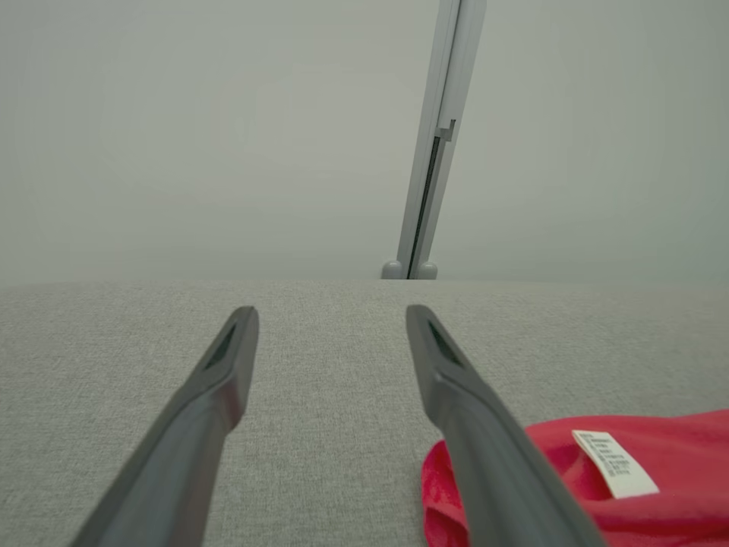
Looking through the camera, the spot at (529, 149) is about 69.0 cm away.
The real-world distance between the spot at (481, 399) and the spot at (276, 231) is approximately 65.1 cm.
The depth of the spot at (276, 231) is 68.8 cm.
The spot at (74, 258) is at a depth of 64.4 cm.
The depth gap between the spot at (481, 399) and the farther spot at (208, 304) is 25.5 cm.
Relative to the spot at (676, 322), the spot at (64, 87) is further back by 14.2 cm.
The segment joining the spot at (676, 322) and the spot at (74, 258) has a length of 89.5 cm.
